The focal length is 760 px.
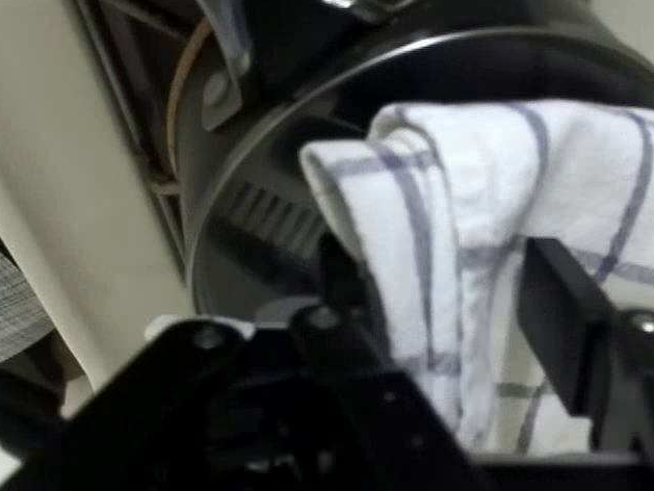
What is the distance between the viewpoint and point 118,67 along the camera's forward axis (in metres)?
0.326

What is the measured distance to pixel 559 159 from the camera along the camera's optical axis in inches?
6.74

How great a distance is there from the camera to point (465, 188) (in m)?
0.159

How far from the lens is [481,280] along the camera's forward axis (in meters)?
0.167

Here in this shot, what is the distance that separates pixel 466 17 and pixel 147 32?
0.561 ft

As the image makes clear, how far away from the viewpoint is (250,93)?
0.200 m

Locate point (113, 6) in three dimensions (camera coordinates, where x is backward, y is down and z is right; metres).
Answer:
(-0.296, -0.095, -0.085)

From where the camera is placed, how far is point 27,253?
38.7 centimetres

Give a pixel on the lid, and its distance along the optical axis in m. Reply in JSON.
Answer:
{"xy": [263, 249], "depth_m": 0.226}

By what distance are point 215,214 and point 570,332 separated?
0.351 ft

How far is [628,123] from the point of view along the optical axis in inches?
6.87

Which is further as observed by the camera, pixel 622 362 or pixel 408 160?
pixel 408 160

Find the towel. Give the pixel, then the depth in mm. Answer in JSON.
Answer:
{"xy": [627, 187], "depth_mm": 179}

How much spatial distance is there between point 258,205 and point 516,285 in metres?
0.075

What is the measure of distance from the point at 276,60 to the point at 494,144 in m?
0.065

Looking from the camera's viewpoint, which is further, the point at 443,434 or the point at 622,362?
the point at 622,362

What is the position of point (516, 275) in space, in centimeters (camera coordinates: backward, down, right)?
(-17.8, 0.7, 4.3)

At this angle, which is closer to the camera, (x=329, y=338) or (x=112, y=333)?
(x=329, y=338)

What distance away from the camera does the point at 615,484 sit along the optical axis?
95mm
